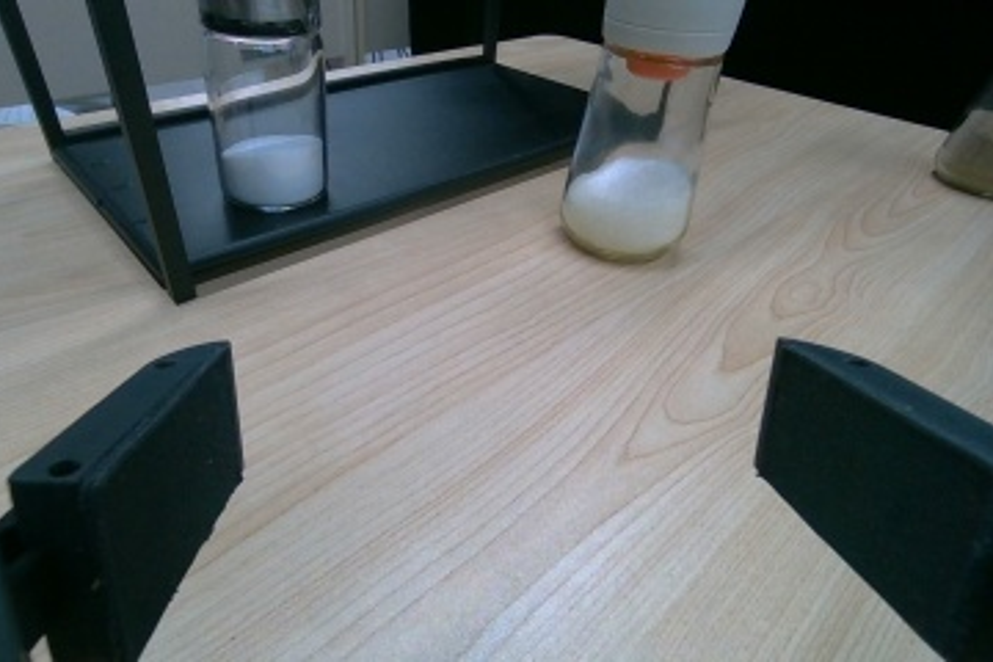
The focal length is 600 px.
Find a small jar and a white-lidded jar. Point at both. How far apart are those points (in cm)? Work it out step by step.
Small jar: at (263, 48), depth ≈ 27.8 cm
White-lidded jar: at (666, 34), depth ≈ 24.8 cm
Gap across the image ≈ 17.6 cm
Depth gap = 27.8 - 24.8 = 3.0 cm
Distance = √(gap across the image² + depth gap²) = √(17.6² + 3.0²) = 17.9 cm
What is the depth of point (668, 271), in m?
0.307
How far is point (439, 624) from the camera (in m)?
0.157
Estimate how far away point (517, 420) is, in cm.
21.9
